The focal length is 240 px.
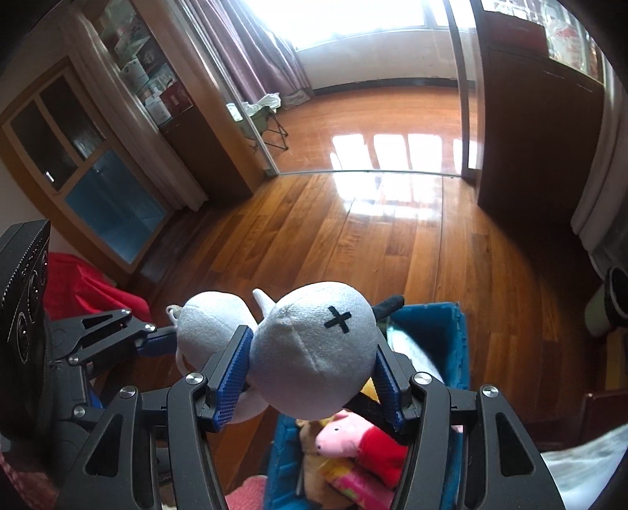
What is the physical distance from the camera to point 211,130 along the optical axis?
4.165ft

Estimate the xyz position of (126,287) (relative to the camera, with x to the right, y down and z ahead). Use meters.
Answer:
(-1.593, 0.178, 1.665)

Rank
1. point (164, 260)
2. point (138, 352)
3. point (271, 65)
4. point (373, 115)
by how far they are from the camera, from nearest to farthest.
1. point (138, 352)
2. point (164, 260)
3. point (373, 115)
4. point (271, 65)

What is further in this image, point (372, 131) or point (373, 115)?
point (373, 115)

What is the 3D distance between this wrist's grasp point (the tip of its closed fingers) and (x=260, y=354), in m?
0.042

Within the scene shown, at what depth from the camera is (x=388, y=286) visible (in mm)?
915

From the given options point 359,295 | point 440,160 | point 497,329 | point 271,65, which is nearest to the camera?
point 359,295

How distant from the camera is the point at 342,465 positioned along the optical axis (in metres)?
0.327

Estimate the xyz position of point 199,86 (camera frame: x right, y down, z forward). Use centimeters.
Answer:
(-68.7, -112.8, 107.9)

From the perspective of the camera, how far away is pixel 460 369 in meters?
0.402

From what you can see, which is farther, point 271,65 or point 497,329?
point 271,65

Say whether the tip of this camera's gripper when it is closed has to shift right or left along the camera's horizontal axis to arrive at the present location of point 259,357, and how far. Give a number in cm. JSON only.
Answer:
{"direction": "left", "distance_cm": 2.2}

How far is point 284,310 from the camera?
91mm

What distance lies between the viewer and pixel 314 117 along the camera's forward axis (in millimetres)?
2314

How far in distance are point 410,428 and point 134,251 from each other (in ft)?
7.673

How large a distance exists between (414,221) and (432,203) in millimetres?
162

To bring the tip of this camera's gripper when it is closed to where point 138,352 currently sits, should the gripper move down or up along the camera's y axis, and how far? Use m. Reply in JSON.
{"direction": "down", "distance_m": 0.019}

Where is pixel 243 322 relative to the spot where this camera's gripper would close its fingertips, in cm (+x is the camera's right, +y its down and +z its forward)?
(-4.0, -0.3, 0.9)

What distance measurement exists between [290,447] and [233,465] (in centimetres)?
46.4

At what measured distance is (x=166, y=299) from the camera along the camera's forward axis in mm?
1361

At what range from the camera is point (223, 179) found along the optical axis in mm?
1649

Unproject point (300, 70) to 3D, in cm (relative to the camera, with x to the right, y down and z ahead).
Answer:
(-11.6, -274.7, 254.3)

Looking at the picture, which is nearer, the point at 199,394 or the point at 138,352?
the point at 199,394

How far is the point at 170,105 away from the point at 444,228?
1891mm

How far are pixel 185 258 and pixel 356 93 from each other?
2.849 m

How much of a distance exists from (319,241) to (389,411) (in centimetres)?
112.3

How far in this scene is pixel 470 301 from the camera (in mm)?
747
